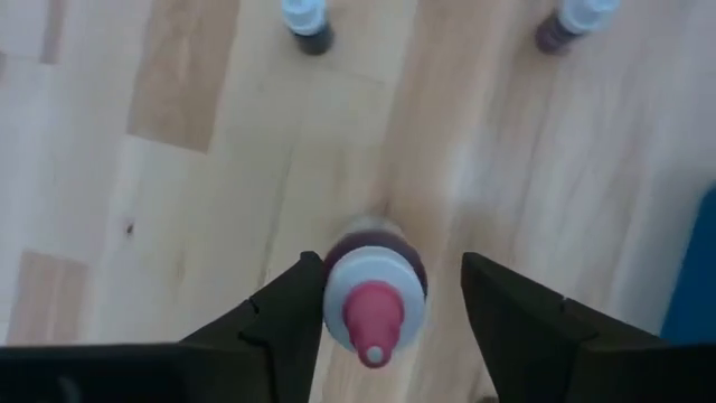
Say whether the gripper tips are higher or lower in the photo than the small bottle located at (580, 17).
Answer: lower
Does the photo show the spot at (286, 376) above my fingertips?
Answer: no
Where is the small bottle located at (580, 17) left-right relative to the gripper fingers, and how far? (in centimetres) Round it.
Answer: right 8 cm
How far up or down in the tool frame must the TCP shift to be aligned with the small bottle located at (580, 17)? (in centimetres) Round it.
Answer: up 8 cm
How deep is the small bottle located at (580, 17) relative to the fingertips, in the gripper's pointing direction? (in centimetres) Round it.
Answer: about 7 cm
